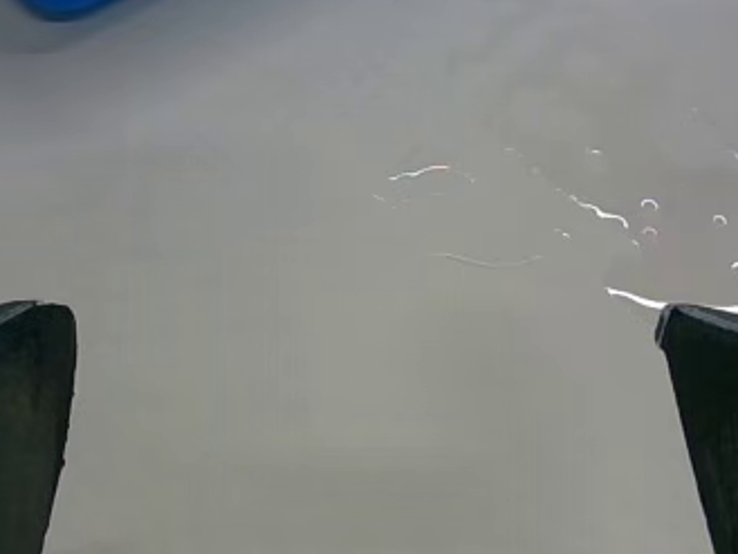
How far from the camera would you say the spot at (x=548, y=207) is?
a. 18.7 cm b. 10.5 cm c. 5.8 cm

a

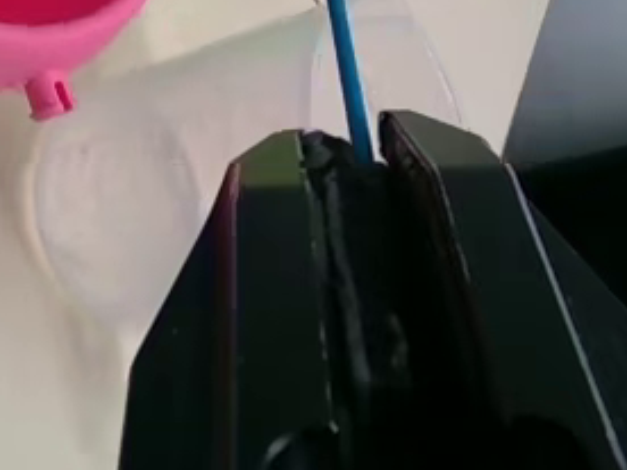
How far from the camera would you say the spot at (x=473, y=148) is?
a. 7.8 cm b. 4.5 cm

a

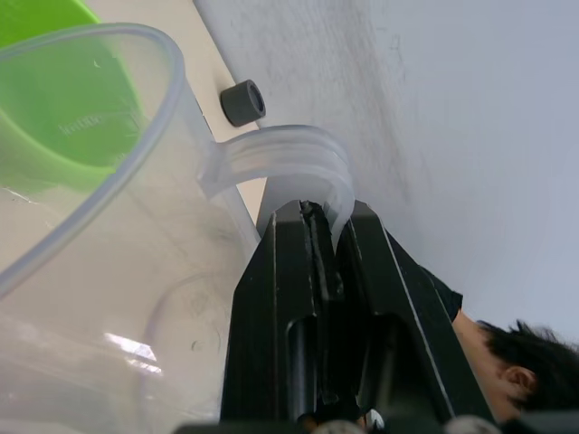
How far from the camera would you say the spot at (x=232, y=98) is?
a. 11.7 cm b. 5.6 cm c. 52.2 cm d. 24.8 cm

c

